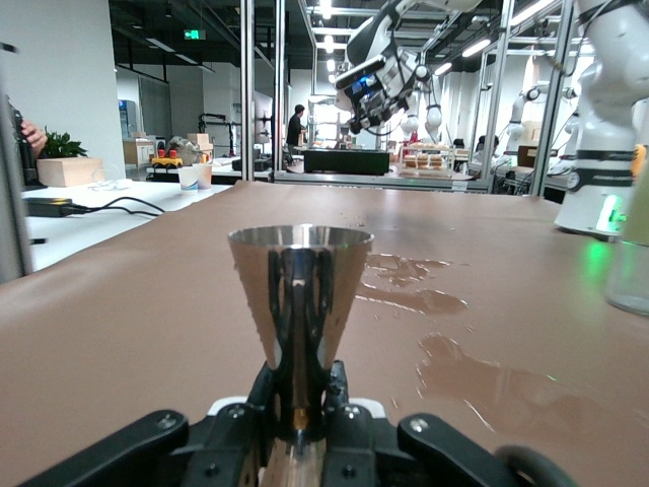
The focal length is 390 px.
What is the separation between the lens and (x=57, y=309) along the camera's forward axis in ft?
1.357

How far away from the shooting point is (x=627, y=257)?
47.9cm

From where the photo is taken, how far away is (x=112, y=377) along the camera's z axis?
1.004 feet

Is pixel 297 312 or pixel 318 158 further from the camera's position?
pixel 318 158

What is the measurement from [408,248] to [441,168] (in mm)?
1875

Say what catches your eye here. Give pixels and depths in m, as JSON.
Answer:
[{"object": "steel vessel", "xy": [297, 300], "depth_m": 0.103}]

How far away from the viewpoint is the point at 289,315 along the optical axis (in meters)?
0.106

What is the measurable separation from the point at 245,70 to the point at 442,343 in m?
1.395

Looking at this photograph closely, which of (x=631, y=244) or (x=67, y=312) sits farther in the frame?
(x=631, y=244)

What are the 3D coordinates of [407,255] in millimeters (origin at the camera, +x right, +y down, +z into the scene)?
(137, 13, 679)

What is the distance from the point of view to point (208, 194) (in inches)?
51.98

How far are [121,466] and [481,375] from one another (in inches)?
11.95

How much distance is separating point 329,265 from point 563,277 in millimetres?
611

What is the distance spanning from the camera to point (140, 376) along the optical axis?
30.9cm

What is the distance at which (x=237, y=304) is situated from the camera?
1.480 ft

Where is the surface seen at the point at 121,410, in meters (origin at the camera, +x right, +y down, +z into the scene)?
(-0.143, 0.113, 0.271)

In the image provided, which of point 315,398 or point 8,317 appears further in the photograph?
point 8,317

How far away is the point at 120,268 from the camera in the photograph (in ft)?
1.811
